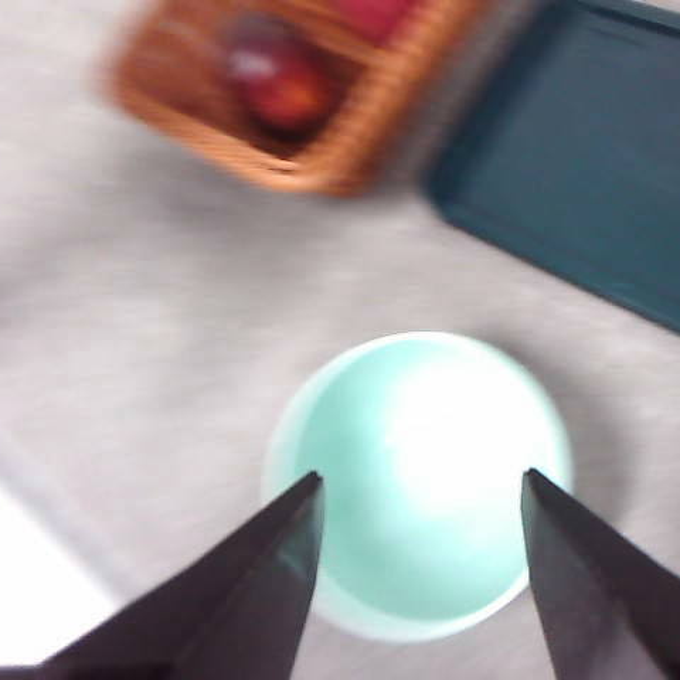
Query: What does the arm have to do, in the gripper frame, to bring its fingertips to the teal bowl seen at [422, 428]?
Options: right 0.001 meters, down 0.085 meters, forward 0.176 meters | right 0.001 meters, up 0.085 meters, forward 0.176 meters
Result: right 0.001 meters, down 0.085 meters, forward 0.176 meters
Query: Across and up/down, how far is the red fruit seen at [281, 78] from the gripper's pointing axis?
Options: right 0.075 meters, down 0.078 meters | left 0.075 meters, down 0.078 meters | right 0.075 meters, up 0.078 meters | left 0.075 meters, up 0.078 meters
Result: left 0.075 meters, up 0.078 meters
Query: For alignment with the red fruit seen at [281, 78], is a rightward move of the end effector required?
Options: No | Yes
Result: No
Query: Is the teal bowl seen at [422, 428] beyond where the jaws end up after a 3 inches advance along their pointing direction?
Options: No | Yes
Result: Yes
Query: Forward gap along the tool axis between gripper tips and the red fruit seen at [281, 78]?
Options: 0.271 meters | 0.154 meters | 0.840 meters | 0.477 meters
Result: 0.271 meters
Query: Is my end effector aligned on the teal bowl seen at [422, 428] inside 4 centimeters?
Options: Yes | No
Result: No
